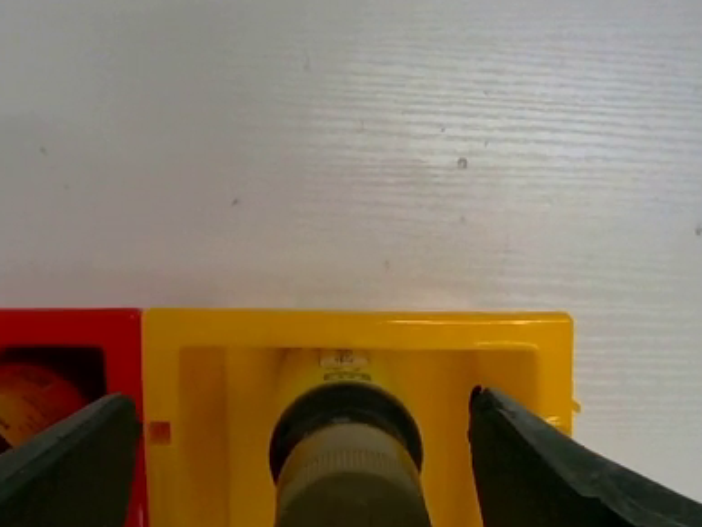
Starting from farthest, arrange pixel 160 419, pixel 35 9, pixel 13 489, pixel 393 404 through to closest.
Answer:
pixel 35 9
pixel 160 419
pixel 393 404
pixel 13 489

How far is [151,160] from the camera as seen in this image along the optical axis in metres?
0.271

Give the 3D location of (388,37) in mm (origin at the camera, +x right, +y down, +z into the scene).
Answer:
(13, -83, 269)

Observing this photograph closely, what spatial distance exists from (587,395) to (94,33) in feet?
0.759

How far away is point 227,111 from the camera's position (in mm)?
270

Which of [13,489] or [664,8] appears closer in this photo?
[13,489]

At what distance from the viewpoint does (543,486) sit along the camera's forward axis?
0.098 meters

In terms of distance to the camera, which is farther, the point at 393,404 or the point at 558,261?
the point at 558,261

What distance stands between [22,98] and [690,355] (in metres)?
0.272

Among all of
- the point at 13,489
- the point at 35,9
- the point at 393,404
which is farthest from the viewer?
the point at 35,9

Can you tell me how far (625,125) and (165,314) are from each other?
0.182m

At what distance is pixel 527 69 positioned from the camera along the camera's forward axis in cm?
27.0

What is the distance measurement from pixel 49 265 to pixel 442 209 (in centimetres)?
15.2

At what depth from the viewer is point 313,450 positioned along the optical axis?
0.132 meters

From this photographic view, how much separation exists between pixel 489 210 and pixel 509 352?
8.2 cm

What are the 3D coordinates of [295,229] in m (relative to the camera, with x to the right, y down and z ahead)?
(-0.021, -0.013, 0.272)

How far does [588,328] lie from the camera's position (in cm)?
27.4

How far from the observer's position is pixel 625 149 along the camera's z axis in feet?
0.889

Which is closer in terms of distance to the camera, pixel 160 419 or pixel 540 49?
pixel 160 419

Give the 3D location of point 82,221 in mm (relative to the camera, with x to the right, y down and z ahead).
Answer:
(-103, -16, 272)

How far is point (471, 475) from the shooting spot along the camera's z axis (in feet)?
0.885

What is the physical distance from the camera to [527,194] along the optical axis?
27.2cm

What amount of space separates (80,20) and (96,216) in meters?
0.073
